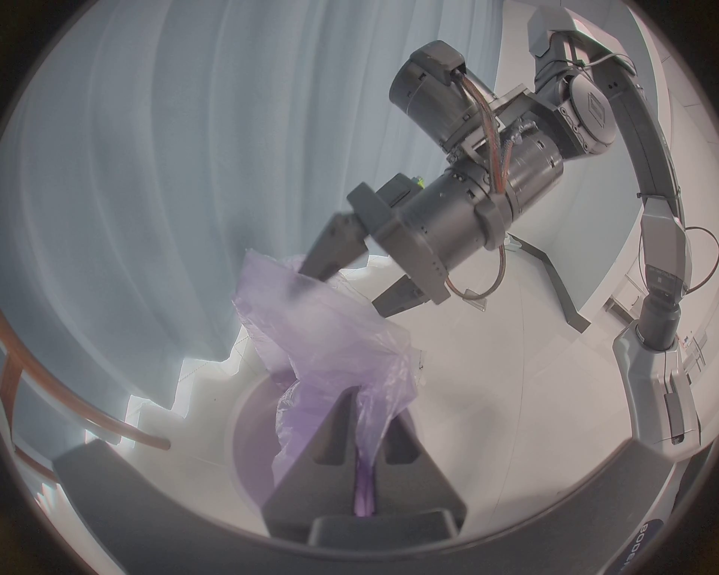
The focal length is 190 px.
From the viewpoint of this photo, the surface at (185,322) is 0.327 meters away.
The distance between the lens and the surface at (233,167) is 0.288 meters.
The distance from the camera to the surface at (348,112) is 0.349 meters.
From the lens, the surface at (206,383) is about 0.409 meters away.
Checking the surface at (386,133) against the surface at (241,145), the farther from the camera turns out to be the surface at (386,133).
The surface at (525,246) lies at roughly 1.562 meters from the camera.
